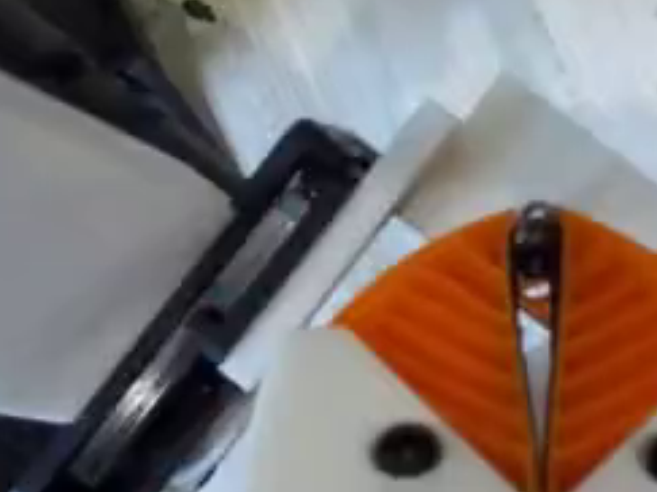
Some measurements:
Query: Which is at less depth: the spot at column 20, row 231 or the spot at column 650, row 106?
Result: The spot at column 20, row 231
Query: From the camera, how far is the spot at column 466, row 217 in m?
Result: 0.209 m
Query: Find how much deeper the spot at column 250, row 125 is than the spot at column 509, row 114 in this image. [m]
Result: 0.204 m
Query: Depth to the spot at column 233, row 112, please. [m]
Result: 0.415 m
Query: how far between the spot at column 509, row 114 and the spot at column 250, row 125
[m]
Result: 0.216 m
